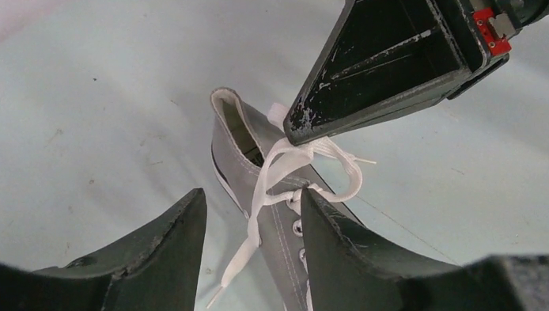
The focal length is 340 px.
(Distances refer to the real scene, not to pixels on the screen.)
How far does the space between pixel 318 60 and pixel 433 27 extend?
0.051 meters

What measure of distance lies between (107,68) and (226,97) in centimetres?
19.9

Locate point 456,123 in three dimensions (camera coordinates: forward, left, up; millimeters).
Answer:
(301, -156, 27)

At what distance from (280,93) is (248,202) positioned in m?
0.136

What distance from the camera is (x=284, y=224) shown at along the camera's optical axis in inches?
7.89

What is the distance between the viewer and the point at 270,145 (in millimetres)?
246

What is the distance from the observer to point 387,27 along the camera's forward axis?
0.529ft

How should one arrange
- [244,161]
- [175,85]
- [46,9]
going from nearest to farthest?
1. [244,161]
2. [175,85]
3. [46,9]

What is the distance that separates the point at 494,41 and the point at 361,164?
0.159 m

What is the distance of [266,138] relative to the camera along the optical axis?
24.7 cm

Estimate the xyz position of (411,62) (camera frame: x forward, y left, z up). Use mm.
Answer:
(159, -63, 43)

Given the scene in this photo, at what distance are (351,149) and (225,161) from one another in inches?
4.48

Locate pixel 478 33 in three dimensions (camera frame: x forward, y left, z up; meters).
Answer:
(0.138, -0.080, 0.048)

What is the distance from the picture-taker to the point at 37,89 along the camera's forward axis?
34.6 cm

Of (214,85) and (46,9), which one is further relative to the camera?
(46,9)

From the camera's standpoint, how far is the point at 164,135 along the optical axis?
309 mm

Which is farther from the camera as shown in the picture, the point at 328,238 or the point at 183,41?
the point at 183,41

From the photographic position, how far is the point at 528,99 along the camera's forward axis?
30.9 cm

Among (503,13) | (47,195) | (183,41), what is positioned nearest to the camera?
(503,13)

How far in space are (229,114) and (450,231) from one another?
0.599 feet

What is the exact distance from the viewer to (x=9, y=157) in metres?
0.306

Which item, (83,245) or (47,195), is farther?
(47,195)

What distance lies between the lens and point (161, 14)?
39.3 cm
